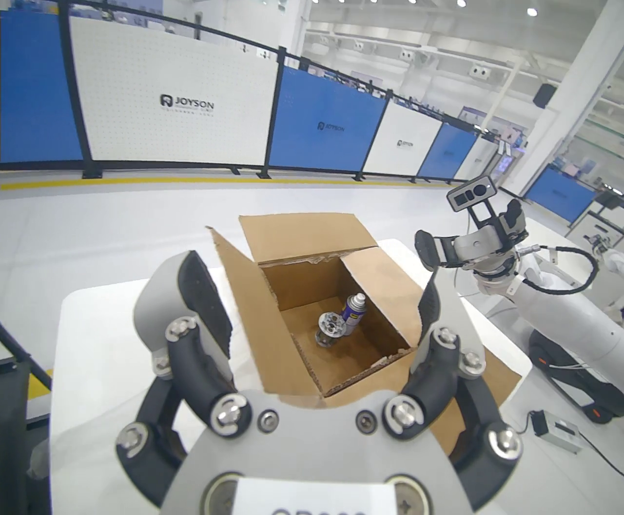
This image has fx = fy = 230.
Question: Can you tell how far the blue spray can @ [353, 307] is from the camera?
(a) 0.47 m (b) 0.86 m
Answer: a

Question: How far into the scene is pixel [531, 121], counting from the camera?
(a) 4.27 m (b) 8.49 m (c) 6.02 m
Answer: a

Question: Let me know the depth of pixel [121, 56].
(a) 1.41 m (b) 2.88 m
Answer: a

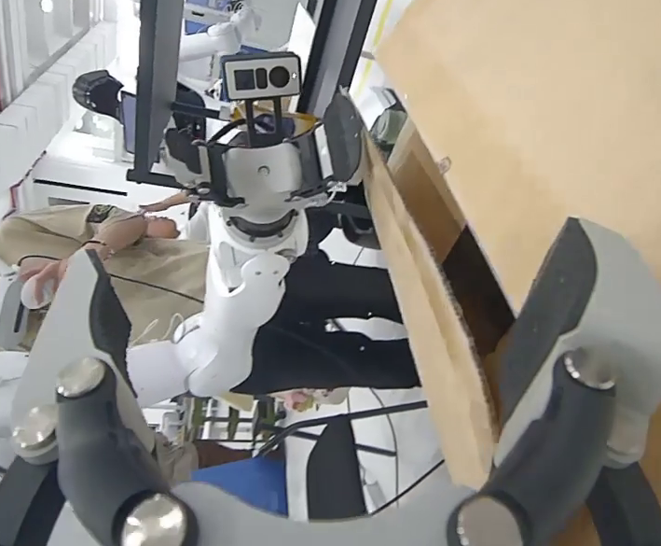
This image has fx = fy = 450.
Question: Can you tell how far pixel [551, 126] is from the camera?
(a) 0.09 m (b) 0.17 m
Answer: b

Question: How far into the scene is pixel [89, 460], counting from the camera?
(a) 0.07 m (b) 0.04 m
Answer: a

Question: Let me know the depth of pixel [459, 129].
(a) 0.59 m (b) 0.96 m (c) 0.22 m (d) 0.36 m
Answer: c

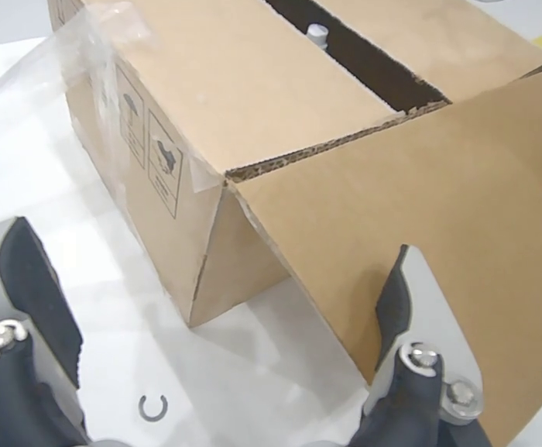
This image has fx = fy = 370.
Question: Can you tell how far pixel [463, 445] is from the camera?
(a) 0.13 m (b) 0.08 m
Answer: b

Question: How far into the scene is pixel [379, 64], counting from the camera?
(a) 0.05 m (b) 0.28 m (c) 0.09 m (d) 0.16 m
Answer: b

Question: Let me know the depth of pixel [148, 67].
(a) 0.08 m (b) 0.12 m (c) 0.24 m (d) 0.17 m
Answer: d

